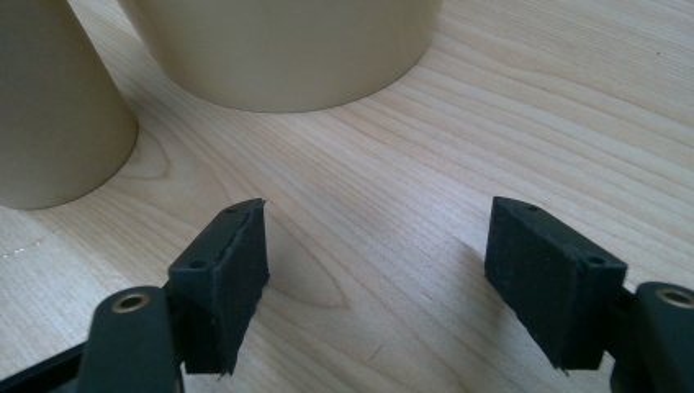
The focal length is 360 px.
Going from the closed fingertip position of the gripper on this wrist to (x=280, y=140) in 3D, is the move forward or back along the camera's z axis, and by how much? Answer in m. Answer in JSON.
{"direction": "forward", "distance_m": 0.019}

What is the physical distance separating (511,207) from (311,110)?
83 millimetres

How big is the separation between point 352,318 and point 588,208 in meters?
0.085

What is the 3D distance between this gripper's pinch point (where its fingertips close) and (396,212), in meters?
0.009

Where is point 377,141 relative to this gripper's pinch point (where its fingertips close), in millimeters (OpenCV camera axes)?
(2, -27, 18)

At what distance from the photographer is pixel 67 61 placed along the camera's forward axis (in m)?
0.099

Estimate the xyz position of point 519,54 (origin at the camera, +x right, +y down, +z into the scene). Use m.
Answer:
(0.076, -0.062, 0.154)

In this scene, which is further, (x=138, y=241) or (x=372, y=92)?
(x=372, y=92)

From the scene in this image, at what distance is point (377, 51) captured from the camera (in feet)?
0.414

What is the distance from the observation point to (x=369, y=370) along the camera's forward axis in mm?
93

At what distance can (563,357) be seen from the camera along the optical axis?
6.6 centimetres

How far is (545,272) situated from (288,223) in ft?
0.241

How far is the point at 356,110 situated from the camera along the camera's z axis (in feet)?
0.454

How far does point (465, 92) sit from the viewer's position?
0.469 ft

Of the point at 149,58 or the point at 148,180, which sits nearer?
the point at 148,180

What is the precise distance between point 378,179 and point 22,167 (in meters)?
0.107

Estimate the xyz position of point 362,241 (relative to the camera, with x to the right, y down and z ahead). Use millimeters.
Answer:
(5, 14, 111)

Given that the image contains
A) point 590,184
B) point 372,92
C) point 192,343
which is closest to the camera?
point 192,343

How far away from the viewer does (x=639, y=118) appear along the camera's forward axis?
0.135 m

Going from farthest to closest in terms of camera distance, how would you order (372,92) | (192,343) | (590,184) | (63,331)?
1. (372,92)
2. (590,184)
3. (63,331)
4. (192,343)

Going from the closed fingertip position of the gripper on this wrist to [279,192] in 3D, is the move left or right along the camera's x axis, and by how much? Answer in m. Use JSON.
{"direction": "left", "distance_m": 0.031}

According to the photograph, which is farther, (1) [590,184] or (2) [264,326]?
(1) [590,184]

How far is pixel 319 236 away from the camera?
112 millimetres

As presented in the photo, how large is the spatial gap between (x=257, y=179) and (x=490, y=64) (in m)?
0.109

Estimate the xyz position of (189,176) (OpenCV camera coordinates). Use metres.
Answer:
(-0.055, -0.007, 0.124)

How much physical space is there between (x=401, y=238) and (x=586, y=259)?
2.19 inches

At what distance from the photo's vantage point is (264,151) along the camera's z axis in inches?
5.06
